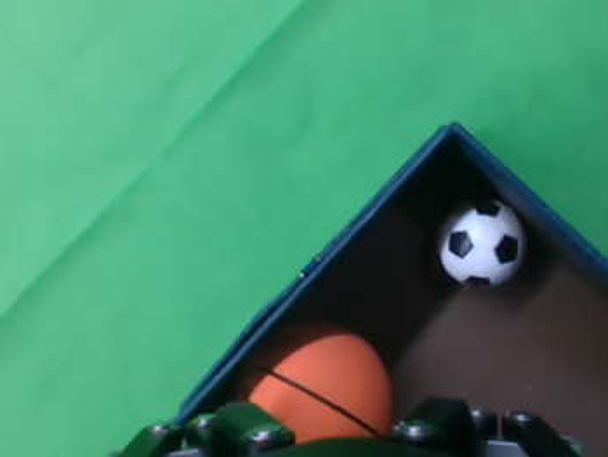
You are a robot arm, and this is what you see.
Prompt: If a gripper meant to grasp the leftmost of the orange ball near (318,355) or the tiny soccer ball near (483,233) in the image slipped onto the other one, which did it end up grasping?
Response: the tiny soccer ball

Prompt: If this photo were flipped top-to-bottom, on which side would the tiny soccer ball near (483,233) appear, left or right?
Response: right

Prompt: Swinging the camera right or left would put the box near (556,346) farther from the centre of view. Which is it?
Response: left

Prompt: Moving the green cloth near (129,77) the least distance sideways to touch a side border, which border, left or right, would it touch?
Response: left

